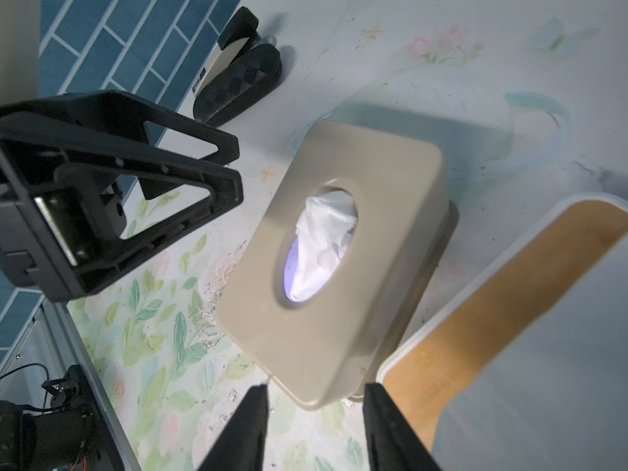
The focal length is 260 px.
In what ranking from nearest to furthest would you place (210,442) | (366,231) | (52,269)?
(52,269)
(366,231)
(210,442)

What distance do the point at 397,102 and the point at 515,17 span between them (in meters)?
0.132

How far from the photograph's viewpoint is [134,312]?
0.395 meters

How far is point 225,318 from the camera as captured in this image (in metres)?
0.203

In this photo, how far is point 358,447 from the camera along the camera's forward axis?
22.1 centimetres

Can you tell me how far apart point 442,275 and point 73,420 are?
1.604ft

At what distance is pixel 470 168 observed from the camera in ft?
0.833

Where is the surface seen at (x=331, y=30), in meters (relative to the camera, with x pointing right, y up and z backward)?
(0.025, 0.277, -0.394)

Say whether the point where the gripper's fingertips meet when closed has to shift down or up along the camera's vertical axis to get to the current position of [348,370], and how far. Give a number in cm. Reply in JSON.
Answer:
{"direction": "down", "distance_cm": 2.7}

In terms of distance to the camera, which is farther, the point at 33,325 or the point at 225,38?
the point at 33,325

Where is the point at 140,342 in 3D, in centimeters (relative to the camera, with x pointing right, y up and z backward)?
(-25.0, -14.4, -37.0)

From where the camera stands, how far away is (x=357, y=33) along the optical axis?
0.370 meters

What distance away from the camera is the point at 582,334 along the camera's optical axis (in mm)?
115

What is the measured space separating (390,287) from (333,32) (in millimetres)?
376

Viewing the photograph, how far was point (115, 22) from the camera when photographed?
44.5 centimetres

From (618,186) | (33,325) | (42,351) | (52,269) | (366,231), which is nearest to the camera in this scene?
(52,269)

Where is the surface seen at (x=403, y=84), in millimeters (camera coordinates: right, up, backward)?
(104, 162, -314)

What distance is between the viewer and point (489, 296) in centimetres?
16.6

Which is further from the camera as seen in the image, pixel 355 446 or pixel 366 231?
pixel 355 446

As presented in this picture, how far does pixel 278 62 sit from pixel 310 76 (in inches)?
1.92

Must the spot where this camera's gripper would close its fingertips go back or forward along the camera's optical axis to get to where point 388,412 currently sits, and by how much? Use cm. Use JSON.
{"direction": "back", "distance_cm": 1.7}

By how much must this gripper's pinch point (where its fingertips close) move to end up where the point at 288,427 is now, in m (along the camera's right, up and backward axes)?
(-0.023, -0.119, -0.156)

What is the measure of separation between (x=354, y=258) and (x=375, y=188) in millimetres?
46

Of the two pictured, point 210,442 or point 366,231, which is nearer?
point 366,231

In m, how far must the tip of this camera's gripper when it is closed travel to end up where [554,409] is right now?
0.098

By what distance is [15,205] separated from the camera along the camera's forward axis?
0.106 m

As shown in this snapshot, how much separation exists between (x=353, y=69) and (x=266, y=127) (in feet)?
0.452
